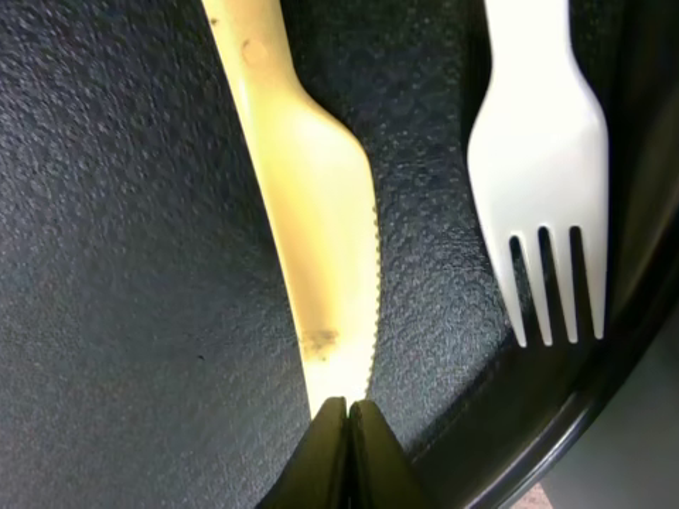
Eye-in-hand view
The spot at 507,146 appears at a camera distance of 9 cm.
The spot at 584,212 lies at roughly 9 cm from the camera.
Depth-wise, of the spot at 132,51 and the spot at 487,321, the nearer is the spot at 132,51.
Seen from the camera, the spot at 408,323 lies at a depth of 12 cm.
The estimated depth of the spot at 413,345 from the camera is 12 cm.
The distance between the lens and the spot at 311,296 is 10 cm.
